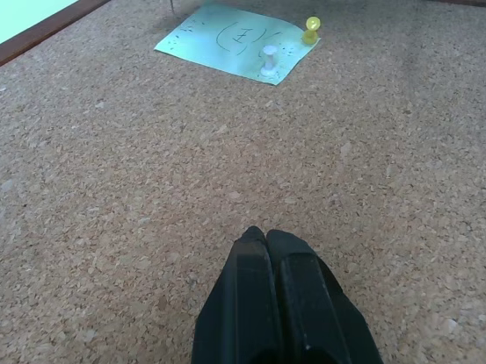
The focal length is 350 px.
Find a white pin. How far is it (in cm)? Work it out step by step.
Pixel: (269, 69)
Edge pixels: (268, 76), (270, 45)
Span in the image = sqrt((270 - 268)^2 + (76 - 45)^2) = 31 px
Physical span ≈ 1.5 cm
Depth = focal length * physical span / span in the image = 350 * 1.5 / 31 = 16.9 cm
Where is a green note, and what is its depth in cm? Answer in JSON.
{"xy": [224, 39], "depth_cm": 18.8}
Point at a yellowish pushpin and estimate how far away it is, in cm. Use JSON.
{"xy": [312, 24], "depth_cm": 17.6}
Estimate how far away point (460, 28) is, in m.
0.180
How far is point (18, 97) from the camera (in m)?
0.167
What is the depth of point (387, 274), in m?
0.099
